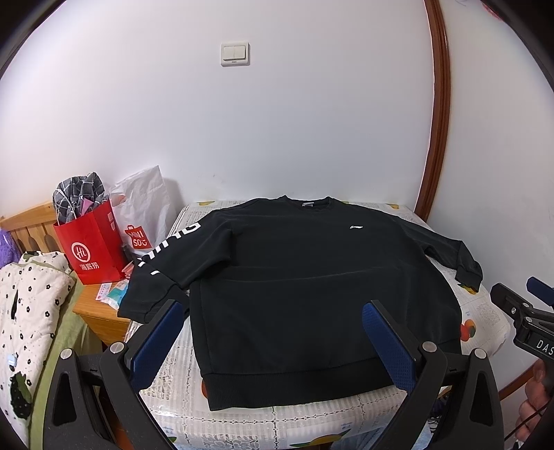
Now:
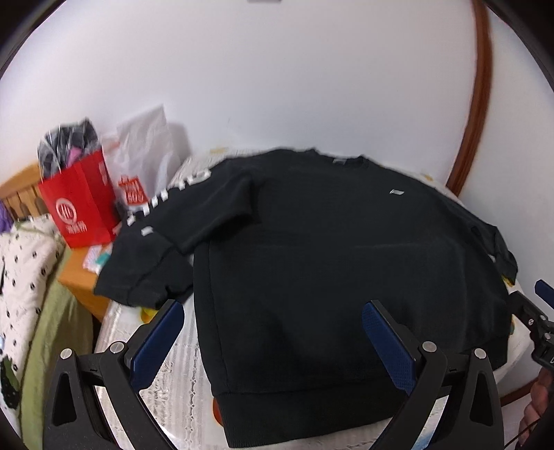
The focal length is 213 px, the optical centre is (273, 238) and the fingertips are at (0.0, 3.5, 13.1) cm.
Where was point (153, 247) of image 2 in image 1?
[160, 284]
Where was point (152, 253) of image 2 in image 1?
[160, 288]
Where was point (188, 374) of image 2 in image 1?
[186, 365]
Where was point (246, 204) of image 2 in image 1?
[227, 251]
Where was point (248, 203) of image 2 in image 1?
[228, 250]
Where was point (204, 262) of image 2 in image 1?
[197, 293]
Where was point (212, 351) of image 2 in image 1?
[201, 348]
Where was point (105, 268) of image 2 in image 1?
[125, 299]
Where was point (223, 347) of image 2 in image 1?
[208, 346]
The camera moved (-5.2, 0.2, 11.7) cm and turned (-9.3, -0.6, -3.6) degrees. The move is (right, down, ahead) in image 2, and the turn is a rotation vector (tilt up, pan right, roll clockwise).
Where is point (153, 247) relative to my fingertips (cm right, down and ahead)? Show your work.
Same point in image 1: (160, 284)
Lens distortion: too large to triangulate
Estimated depth ~ 26.4 cm
Right of the camera ~ -16.8 cm
Down from the camera ~ 1.3 cm
From the fingertips = (right, down, depth) - fingertips = (-16.8, 1.3, 26.4) - (0.0, 3.5, 13.1) = (-16.8, -2.2, 13.3) cm
Between the fingers? no
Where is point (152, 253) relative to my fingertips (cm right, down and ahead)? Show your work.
Same point in image 1: (160, 288)
Lens distortion: too large to triangulate
Estimated depth ~ 25.7 cm
Right of the camera ~ -16.6 cm
Down from the camera ~ 2.1 cm
From the fingertips = (right, down, depth) - fingertips = (-16.6, 2.1, 25.7) - (0.0, 3.5, 13.1) = (-16.6, -1.4, 12.6) cm
Between the fingers? no
